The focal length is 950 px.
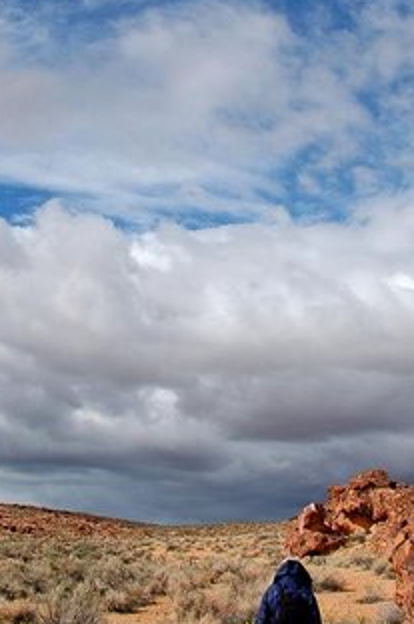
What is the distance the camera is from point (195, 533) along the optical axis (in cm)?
7058

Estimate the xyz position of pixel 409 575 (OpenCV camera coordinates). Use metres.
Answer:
(3.35, 4.36, 16.40)

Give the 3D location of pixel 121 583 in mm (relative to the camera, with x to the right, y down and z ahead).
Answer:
(-2597, 8088, 29286)

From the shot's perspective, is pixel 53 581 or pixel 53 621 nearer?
pixel 53 621

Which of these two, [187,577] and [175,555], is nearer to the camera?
[187,577]

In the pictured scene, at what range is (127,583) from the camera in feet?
95.9

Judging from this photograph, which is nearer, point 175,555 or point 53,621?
point 53,621

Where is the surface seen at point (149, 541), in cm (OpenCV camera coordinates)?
(-340, 1322, 5646)

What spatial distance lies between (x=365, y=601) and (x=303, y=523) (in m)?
16.8

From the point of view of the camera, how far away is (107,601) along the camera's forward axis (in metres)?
26.1

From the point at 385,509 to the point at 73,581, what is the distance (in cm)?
1719

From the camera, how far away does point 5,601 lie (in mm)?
24530

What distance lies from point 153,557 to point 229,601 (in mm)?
19465

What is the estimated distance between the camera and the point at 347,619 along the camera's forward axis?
22.2 metres

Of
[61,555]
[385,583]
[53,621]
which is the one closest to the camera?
[53,621]

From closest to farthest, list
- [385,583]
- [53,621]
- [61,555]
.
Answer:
[53,621]
[385,583]
[61,555]

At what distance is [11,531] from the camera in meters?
59.5

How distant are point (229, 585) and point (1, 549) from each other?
15.4 metres

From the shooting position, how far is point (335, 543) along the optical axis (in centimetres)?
3963

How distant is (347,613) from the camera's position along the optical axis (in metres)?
23.4

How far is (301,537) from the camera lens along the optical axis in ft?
132

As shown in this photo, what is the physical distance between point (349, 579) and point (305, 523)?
38.7 feet

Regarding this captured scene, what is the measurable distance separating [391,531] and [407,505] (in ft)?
21.1
